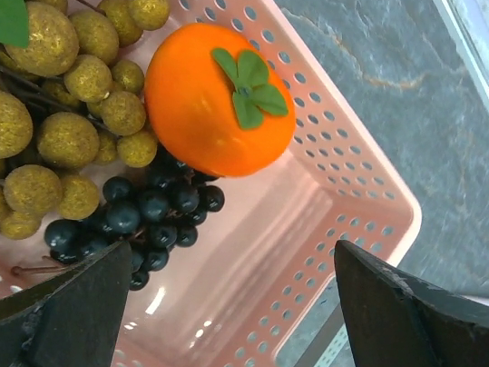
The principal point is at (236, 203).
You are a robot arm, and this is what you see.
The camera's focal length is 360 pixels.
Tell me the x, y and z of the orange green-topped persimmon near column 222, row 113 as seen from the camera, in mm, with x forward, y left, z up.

[169, 7, 43]

